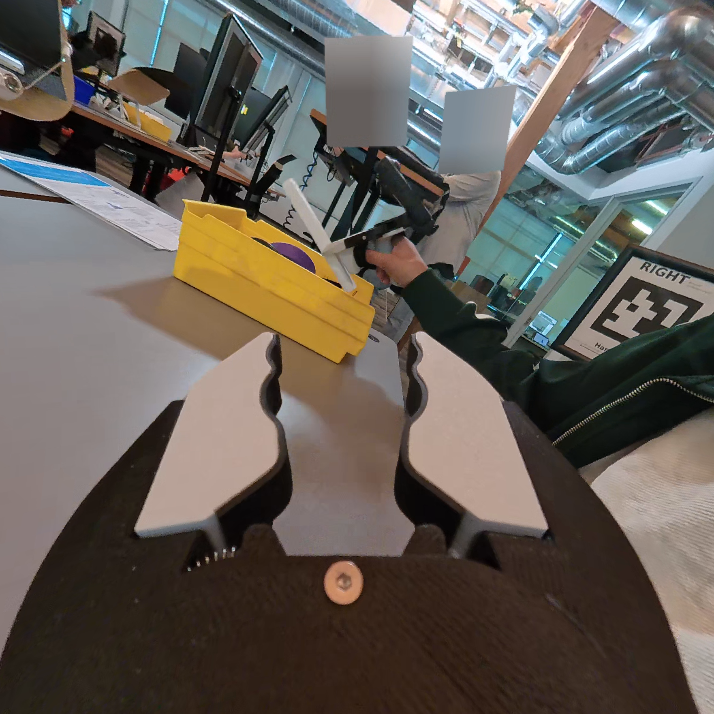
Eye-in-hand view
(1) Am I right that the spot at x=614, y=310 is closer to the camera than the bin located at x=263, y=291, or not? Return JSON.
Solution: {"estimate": false}
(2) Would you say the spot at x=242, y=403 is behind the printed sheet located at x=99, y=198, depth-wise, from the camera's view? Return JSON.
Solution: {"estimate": false}
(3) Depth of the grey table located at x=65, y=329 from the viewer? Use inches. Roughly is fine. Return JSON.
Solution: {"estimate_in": 10}
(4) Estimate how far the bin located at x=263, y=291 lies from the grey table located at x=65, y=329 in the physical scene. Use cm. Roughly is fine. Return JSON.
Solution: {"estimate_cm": 22}
